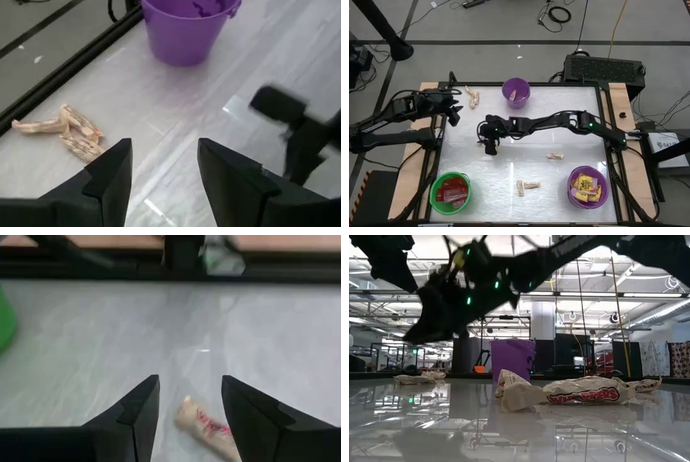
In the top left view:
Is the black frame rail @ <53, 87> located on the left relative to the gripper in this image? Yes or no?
Yes
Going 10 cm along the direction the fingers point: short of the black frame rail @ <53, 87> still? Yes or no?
Yes
